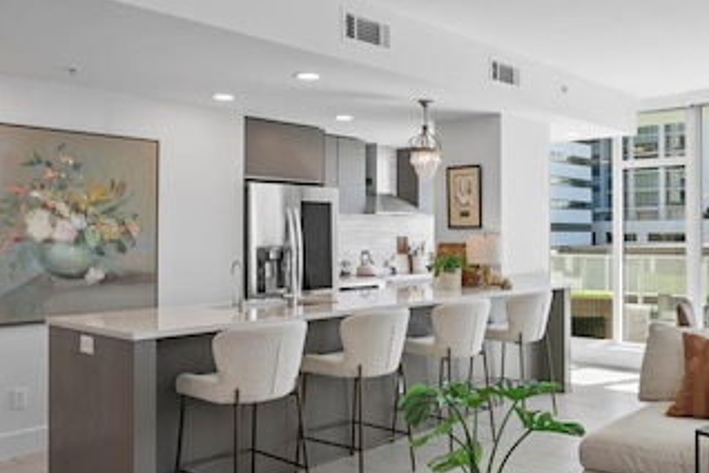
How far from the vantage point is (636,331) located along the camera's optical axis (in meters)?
7.57

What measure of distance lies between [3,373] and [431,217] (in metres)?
4.57

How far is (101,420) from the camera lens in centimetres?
379

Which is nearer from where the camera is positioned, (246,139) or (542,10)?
(542,10)

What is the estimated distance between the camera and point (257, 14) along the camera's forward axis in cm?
389

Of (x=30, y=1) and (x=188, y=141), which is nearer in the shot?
(x=30, y=1)

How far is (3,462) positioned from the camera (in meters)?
5.00

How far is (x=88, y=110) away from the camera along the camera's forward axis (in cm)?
541

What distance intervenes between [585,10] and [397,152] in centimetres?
396

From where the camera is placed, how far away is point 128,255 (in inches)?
219

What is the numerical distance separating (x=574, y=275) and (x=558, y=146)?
148 cm

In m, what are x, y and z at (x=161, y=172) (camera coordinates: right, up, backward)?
(-1.35, 0.47, -5.77)

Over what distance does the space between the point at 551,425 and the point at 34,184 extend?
4248 mm

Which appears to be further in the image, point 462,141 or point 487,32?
point 462,141

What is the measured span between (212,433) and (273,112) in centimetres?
289

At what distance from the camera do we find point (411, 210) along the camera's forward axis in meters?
8.08

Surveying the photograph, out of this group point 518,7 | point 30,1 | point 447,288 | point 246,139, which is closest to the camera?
point 30,1

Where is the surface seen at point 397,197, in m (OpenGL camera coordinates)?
(0.51, 0.43, -8.29)

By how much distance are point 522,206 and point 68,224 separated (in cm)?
353

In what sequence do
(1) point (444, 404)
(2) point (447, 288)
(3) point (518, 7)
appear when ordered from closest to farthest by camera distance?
(1) point (444, 404)
(3) point (518, 7)
(2) point (447, 288)

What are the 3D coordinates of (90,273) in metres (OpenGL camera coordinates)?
(-1.70, -0.24, -5.37)

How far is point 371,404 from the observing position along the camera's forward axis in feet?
16.2

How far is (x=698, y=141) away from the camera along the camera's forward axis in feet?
23.1
